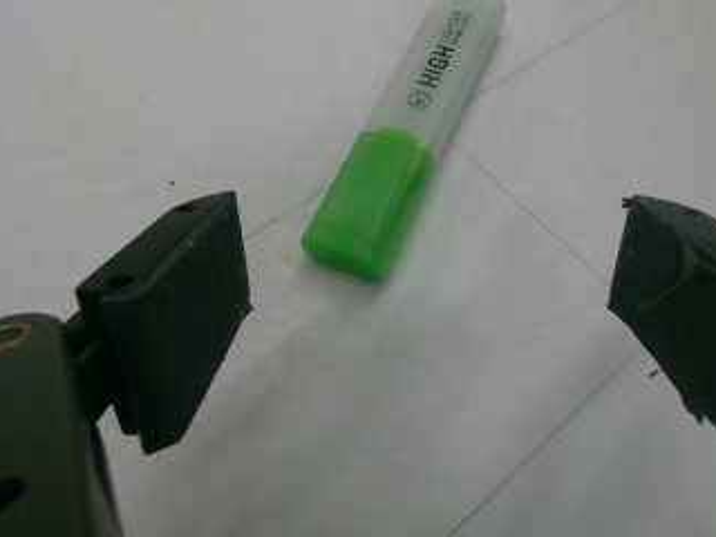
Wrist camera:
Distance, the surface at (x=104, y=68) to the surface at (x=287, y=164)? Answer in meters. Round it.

~0.08 metres.

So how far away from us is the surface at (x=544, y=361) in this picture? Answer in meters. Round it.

~0.12 metres.

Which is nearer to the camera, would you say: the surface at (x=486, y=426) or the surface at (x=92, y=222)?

The surface at (x=486, y=426).

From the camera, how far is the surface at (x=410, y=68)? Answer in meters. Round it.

~0.15 metres.

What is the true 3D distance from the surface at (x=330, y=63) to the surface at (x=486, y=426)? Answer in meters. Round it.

~0.13 metres.

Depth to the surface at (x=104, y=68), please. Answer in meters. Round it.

~0.18 metres.

